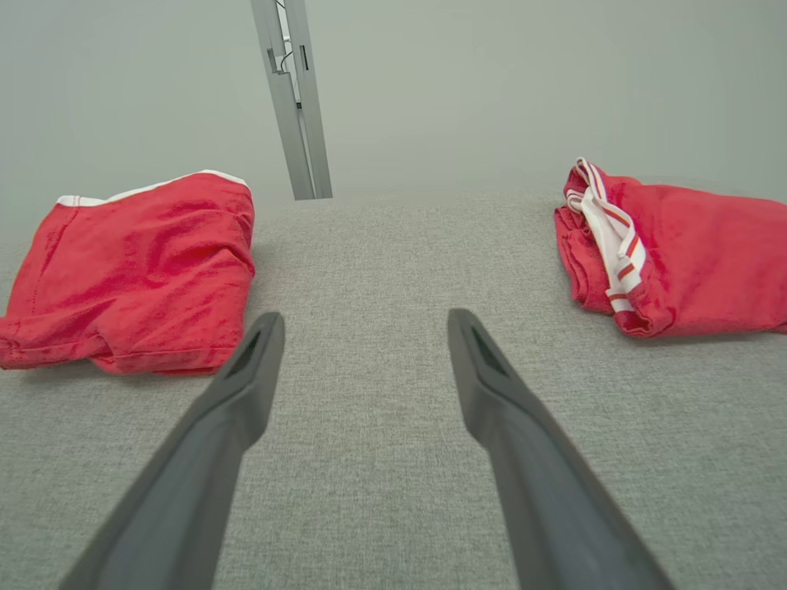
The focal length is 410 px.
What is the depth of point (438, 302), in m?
0.275
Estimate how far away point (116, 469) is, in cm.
20.5
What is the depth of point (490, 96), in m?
0.654
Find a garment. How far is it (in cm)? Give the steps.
Location: (142, 258)
Opposite edges: (17, 273), (254, 273)
Span in pixels = 254 - 17 = 237 px
Physical span ≈ 16.4 cm
Depth = focal length · physical span / span in pixels = 410 · 16.4 / 237 = 28.4 cm
